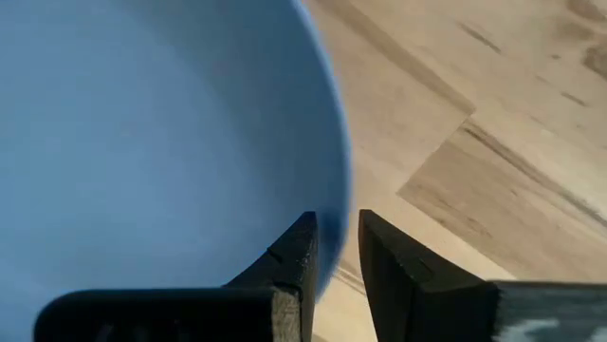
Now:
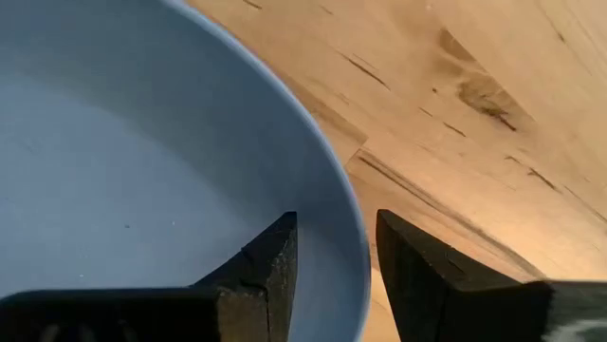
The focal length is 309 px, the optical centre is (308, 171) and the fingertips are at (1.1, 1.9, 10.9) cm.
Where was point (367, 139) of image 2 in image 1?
[475, 109]
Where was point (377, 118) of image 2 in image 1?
[488, 88]
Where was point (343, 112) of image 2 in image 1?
[453, 82]
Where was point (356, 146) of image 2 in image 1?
[462, 117]
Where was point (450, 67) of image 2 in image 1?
[577, 32]
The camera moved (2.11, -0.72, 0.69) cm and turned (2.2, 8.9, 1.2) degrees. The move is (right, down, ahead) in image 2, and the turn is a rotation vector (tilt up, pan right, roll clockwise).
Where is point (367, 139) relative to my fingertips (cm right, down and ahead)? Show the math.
Match in image 1: (475, 109)
Lens distortion: small
Without the rotation = (475, 109) rotated by (-2.2, -8.9, -1.2) degrees = (415, 122)
Disparity in x = 415 - 367 = 48 px
Pixels from centre = 415 - 308 = 107 px
Depth = (focal length × move right - pixels from centre × move ahead) / disparity = (309 × 2.11 - 107 × 0.69) / 48 = (651.99 - 73.83) / 48 = 578.16 / 48 = 12.0 cm
Right of the camera = (x - centre x) × depth / focal length = (367 - 308) × 12.0 / 309 = 2.3 cm
Down from the camera = (y - centre y) × depth / focal length = (139 - 171) × 12.0 / 309 = -1.2 cm
Offset = (right, down, depth) - fingertips = (2.3, -1.2, 12.0) - (1.1, 1.9, 10.9) = (1.2, -3.1, 1.1) cm
If I closed now, would that point be between the fingertips? no
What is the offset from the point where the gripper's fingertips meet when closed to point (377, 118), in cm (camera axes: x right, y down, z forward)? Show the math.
Match in image 1: (488, 88)
Lens distortion: small
Without the rotation = (488, 88) rotated by (-2.2, -8.9, -1.2) degrees = (426, 103)
Disparity in x = 426 - 377 = 49 px
Pixels from centre = 426 - 308 = 118 px
Depth = (focal length × move right - pixels from centre × move ahead) / disparity = (309 × 2.11 - 118 × 0.69) / 49 = (651.99 - 81.42) / 49 = 570.57 / 49 = 11.6 cm
Right of the camera = (x - centre x) × depth / focal length = (377 - 308) × 11.6 / 309 = 2.6 cm
Down from the camera = (y - centre y) × depth / focal length = (118 - 171) × 11.6 / 309 = -2.0 cm
Offset = (right, down, depth) - fingertips = (2.6, -2.0, 11.6) - (1.1, 1.9, 10.9) = (1.5, -3.9, 0.7) cm
If I closed now, would that point be between the fingertips? no
